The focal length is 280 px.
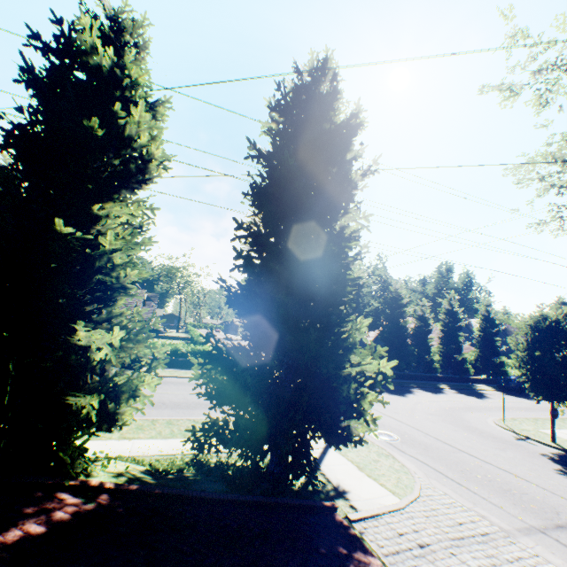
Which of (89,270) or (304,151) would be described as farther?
(304,151)

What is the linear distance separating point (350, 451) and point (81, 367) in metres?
8.50

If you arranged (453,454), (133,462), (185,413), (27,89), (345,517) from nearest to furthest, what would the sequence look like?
(27,89) < (345,517) < (133,462) < (453,454) < (185,413)

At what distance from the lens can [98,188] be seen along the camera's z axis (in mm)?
6219

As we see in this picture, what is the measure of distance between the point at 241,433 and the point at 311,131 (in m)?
7.78

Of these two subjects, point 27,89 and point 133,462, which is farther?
point 133,462

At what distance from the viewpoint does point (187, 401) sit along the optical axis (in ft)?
45.4

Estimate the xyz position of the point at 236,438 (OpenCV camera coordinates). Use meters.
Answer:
(-0.92, 3.06, 5.58)

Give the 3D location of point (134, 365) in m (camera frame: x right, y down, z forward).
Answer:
(-3.60, 1.98, 6.84)

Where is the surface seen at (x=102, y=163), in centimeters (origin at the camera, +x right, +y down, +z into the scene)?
(-418, -277, 654)

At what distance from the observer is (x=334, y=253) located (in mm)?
7117

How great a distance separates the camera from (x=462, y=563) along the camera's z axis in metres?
5.19

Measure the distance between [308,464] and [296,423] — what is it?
94 cm

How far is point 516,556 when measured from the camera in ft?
18.2

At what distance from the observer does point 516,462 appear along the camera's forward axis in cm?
1043

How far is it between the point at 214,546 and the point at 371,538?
128 inches

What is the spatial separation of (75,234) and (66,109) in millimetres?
2540

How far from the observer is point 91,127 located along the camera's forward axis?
546 centimetres

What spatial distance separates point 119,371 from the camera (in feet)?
19.4

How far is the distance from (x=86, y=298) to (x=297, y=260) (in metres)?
5.07

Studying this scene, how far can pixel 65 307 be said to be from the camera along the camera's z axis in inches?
209

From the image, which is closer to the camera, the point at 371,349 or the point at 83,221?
the point at 83,221

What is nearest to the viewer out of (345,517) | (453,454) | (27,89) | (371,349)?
(27,89)
